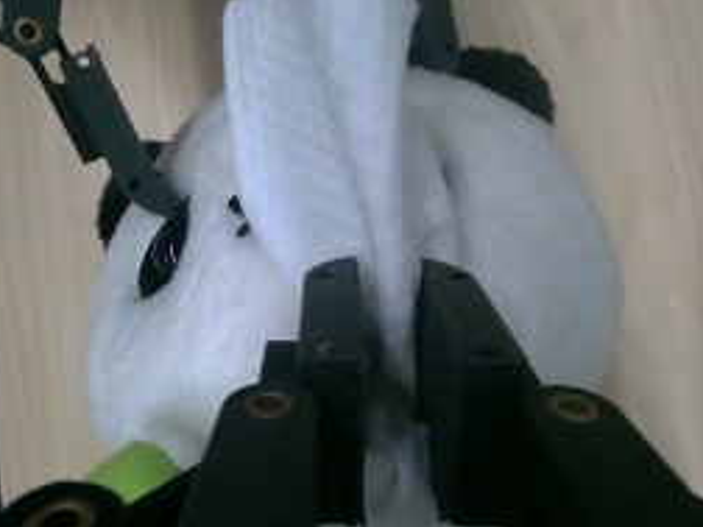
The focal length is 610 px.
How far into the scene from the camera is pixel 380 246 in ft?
0.324

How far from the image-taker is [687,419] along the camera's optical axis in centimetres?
21.0

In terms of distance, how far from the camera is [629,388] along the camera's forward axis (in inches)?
8.34

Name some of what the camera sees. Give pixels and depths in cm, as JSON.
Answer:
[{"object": "white wipe", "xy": [333, 107], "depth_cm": 10.0}]

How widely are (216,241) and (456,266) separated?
0.044 m

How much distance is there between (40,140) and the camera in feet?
0.757

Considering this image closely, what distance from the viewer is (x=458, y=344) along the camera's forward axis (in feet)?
0.253

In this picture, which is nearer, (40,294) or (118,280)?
(118,280)

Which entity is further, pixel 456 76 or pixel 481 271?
pixel 456 76

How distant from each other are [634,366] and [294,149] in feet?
0.544

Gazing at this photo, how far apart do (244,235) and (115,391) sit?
0.174 feet

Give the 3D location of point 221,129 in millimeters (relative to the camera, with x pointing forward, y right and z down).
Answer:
(134, -29, -30)

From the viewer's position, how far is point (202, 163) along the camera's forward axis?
0.133 m

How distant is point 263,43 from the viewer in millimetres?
97

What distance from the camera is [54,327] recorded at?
0.721ft

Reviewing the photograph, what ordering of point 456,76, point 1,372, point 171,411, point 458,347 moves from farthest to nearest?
1. point 1,372
2. point 456,76
3. point 171,411
4. point 458,347

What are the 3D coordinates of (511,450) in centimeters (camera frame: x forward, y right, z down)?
(7.4, 1.9, 2.3)

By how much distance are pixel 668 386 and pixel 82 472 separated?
20.7 centimetres
